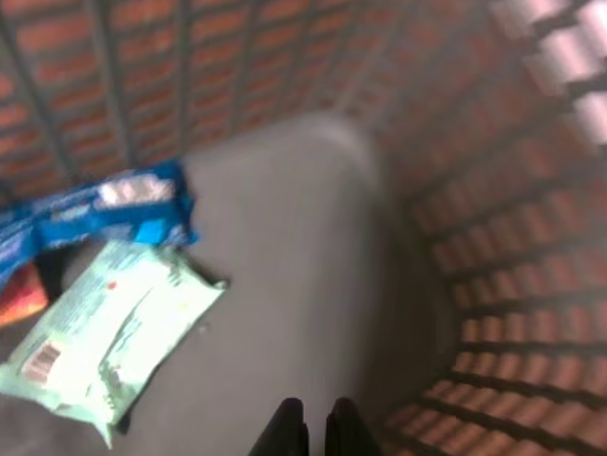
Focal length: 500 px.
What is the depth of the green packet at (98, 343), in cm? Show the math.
Physical size ~ 11.7 cm
Endpoints: (50, 409), (166, 250)
Size in the image = sqrt((166 - 50)**2 + (409 - 250)**2) = 197 px
Distance = focal length * physical size / size in the image = 500 * 11.7 / 197 = 29.7 cm
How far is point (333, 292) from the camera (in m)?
0.368
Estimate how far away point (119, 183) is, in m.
0.313
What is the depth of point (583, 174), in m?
0.249
